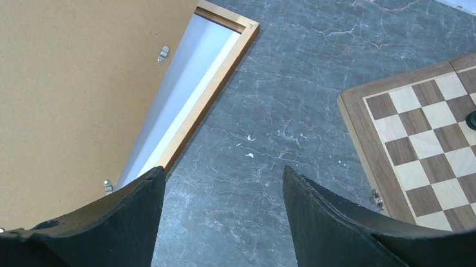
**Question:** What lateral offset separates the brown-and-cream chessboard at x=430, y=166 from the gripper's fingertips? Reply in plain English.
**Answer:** The left/right displacement of the brown-and-cream chessboard at x=430, y=166 relative to the tool tip is 9.7 in to the right.

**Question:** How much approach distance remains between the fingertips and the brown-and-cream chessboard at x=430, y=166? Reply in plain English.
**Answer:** The approach depth from the fingertips to the brown-and-cream chessboard at x=430, y=166 is about 4.0 in.

